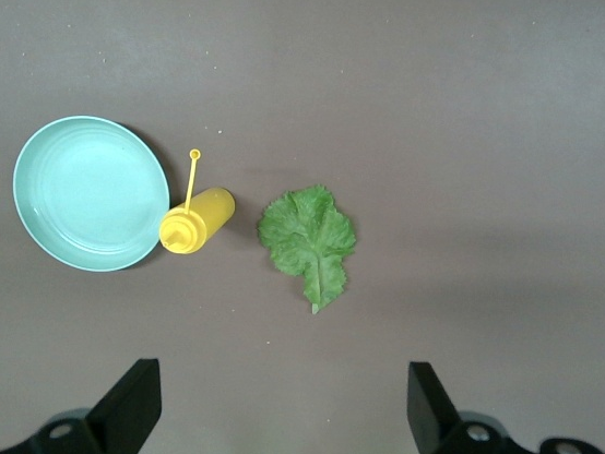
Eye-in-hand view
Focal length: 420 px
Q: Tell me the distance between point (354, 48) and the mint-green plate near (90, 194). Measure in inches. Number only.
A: 15.2
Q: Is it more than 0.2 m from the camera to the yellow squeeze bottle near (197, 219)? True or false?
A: True
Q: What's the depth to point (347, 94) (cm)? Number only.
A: 51.4
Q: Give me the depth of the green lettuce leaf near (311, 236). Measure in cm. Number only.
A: 54.7
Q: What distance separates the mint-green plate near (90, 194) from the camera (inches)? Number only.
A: 22.0
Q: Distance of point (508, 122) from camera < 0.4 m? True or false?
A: False
